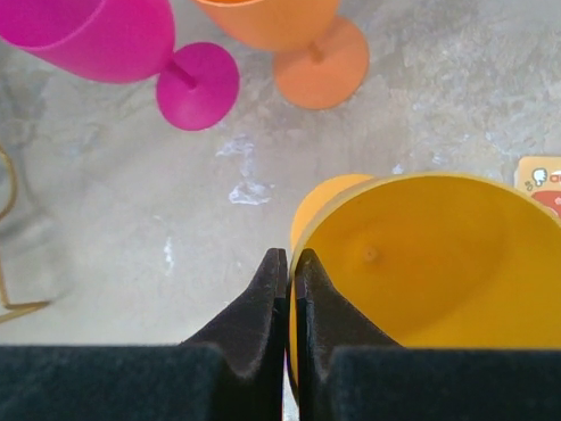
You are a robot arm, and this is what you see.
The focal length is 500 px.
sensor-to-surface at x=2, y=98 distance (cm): 47
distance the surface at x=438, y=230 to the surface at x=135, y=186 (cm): 31
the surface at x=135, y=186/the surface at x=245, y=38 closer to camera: surface at x=245, y=38
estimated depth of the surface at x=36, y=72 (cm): 46
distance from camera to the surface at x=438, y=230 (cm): 15
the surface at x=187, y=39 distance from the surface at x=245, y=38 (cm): 18
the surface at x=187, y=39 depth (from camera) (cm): 41
